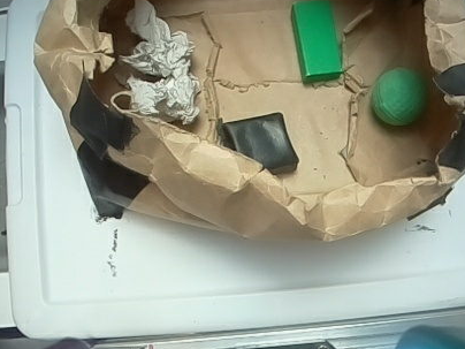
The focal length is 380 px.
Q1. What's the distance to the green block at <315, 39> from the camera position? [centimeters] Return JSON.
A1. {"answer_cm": 28.6}

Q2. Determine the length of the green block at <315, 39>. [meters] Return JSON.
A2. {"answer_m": 0.065}

